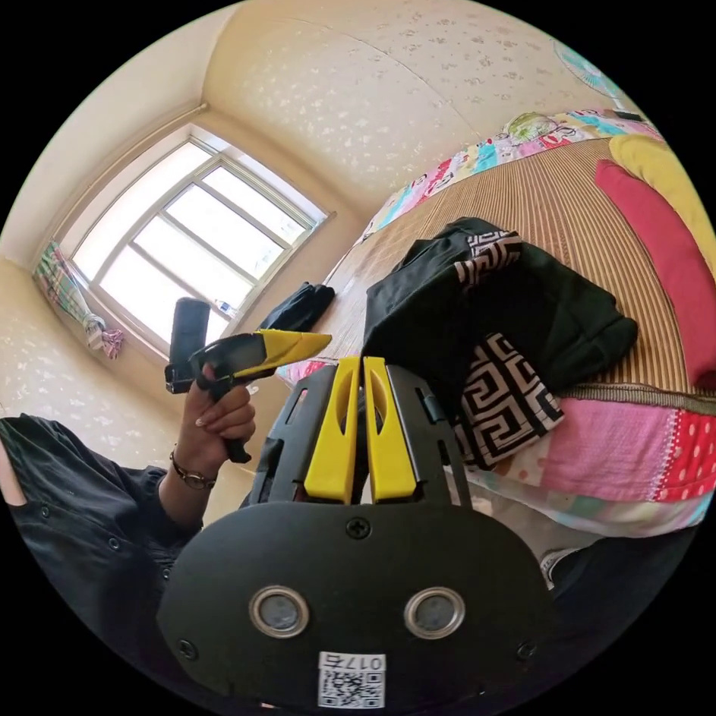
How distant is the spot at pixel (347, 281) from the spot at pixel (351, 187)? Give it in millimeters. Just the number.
1449

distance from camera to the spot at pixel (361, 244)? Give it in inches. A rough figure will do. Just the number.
44

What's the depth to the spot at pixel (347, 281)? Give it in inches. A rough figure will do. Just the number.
34

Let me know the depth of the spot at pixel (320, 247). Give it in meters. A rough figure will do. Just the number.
1.67

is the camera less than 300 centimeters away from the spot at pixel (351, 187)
Yes

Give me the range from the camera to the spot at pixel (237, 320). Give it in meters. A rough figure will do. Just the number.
1.42

